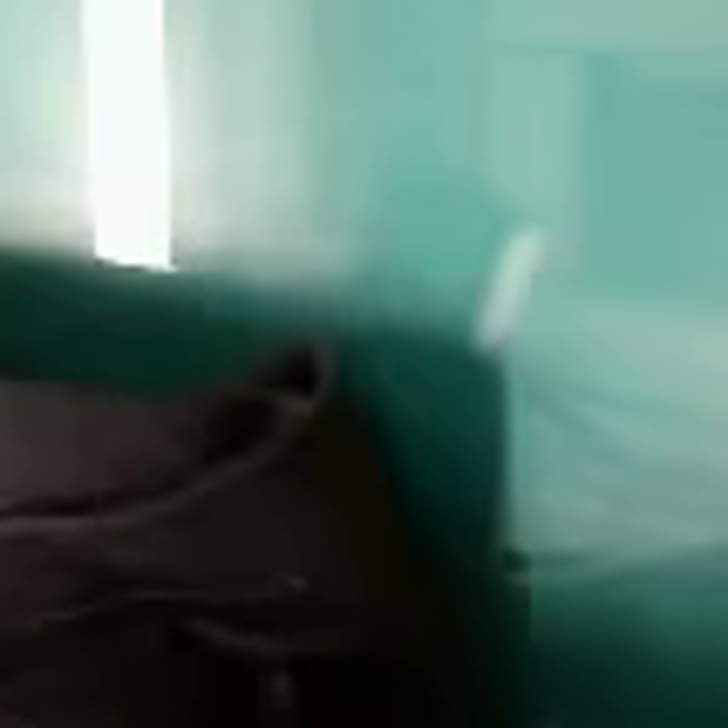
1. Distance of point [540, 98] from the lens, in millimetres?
146 mm from the camera.
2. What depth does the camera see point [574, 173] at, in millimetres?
146 mm.
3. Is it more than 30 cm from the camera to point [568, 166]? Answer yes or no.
No
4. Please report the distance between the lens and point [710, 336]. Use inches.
I'd estimate 6 in.
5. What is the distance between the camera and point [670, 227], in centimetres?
14 cm from the camera.
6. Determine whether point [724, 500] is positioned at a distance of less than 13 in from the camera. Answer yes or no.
Yes
